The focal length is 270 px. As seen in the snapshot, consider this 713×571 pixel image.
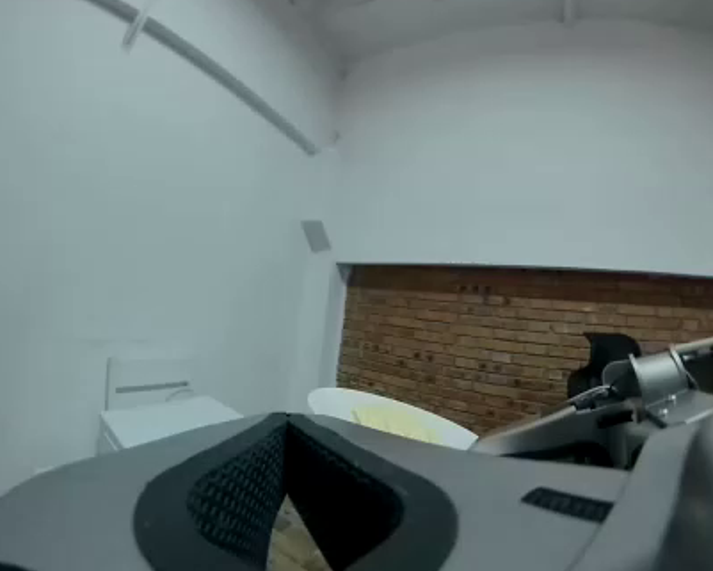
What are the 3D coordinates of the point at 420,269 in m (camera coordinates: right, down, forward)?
(0.372, -0.092, 1.592)

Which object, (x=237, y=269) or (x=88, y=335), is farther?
(x=237, y=269)

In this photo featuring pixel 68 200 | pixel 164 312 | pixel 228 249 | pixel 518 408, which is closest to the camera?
pixel 68 200

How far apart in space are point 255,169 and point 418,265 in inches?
40.93

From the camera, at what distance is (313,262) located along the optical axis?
5.370 feet

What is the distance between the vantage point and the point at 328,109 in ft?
5.305

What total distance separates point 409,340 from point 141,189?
1.507 m

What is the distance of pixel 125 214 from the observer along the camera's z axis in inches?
25.84

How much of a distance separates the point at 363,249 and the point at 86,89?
1471 mm

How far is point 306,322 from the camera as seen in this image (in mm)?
1595

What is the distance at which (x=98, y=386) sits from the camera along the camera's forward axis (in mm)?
579

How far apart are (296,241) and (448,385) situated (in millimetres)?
1175

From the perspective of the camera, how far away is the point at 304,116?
4.588ft

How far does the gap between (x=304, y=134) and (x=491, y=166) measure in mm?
1023

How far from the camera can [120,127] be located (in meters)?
0.590

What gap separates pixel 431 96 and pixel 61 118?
1825 millimetres

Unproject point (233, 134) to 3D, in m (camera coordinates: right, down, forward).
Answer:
(-0.530, -0.708, 1.041)

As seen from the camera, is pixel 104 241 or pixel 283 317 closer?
pixel 104 241

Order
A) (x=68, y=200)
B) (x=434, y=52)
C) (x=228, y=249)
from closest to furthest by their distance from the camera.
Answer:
(x=68, y=200) < (x=228, y=249) < (x=434, y=52)

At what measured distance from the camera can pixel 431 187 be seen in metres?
1.447

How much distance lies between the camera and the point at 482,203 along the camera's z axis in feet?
4.398

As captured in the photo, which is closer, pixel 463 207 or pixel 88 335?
pixel 88 335

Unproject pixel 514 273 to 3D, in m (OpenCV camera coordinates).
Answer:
(0.835, -0.063, 1.391)
